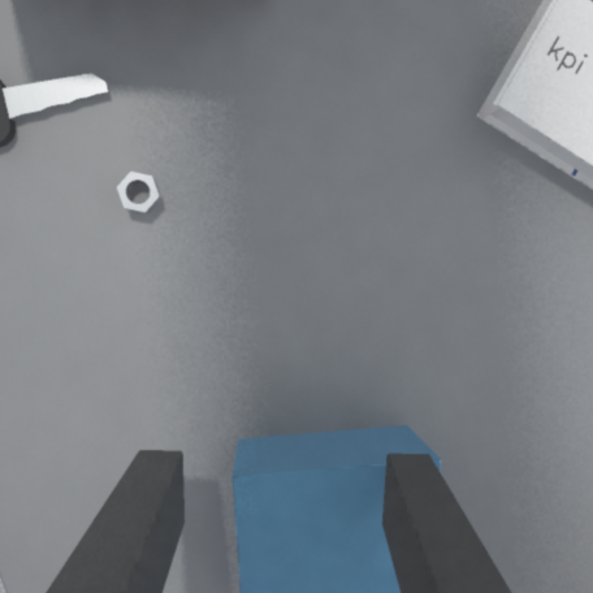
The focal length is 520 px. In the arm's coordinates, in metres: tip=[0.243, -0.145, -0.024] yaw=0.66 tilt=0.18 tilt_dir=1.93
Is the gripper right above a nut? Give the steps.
Nut: at (128, 187)
Spot straight below the gripper: (283, 480)
Gap right in the image ≈ -0.042 m
Gap up in the image ≈ 0.070 m
Image right, in the arm's axes = (cos(yaw), sin(yaw)) = (cos(0.66), sin(0.66)) = (0.790, 0.613)
Image up, in the arm's axes = (-sin(yaw), cos(yaw)) = (-0.613, 0.790)
Move = gap right · image right + gap up · image up = -0.042 · (0.790, 0.613) + 0.070 · (-0.613, 0.790) = (-0.076, 0.030) m
Target = tip + move = (0.243, -0.145) + (-0.076, 0.030) = (0.167, -0.115) m
Distance to move = √((-0.076)² + 0.030²) = 0.082 m
Lined up (within 0.02 m)? 0.082 ≥ 0.02, so no
